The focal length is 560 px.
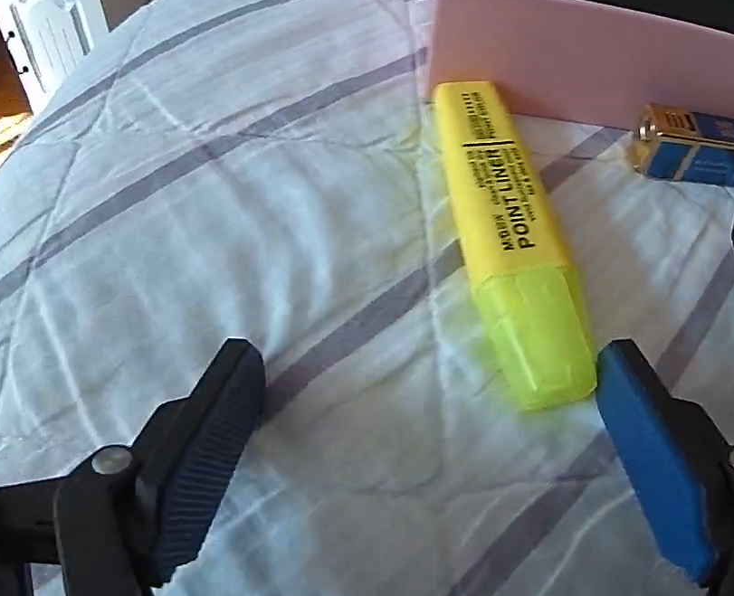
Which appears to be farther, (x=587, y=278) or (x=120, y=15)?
(x=120, y=15)

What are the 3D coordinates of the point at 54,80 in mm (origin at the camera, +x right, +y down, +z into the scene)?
(-690, -431, 1004)

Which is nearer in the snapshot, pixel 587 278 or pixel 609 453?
pixel 609 453

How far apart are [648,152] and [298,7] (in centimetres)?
14.3

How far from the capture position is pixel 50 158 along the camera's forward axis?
156 millimetres

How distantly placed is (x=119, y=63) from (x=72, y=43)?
97.9cm

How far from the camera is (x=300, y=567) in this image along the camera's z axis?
0.336 ft

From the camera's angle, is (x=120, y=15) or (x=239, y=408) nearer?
(x=239, y=408)

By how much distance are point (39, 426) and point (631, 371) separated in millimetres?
129

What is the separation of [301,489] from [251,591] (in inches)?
0.97

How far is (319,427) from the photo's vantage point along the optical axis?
0.12m

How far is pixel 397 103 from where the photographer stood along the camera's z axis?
17.2cm

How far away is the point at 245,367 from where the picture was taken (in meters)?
0.11

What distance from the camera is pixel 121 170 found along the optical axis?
15.2 cm

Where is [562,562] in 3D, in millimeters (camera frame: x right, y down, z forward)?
(39, 57, 103)

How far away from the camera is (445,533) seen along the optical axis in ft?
0.35

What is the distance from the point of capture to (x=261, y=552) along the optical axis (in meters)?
0.10
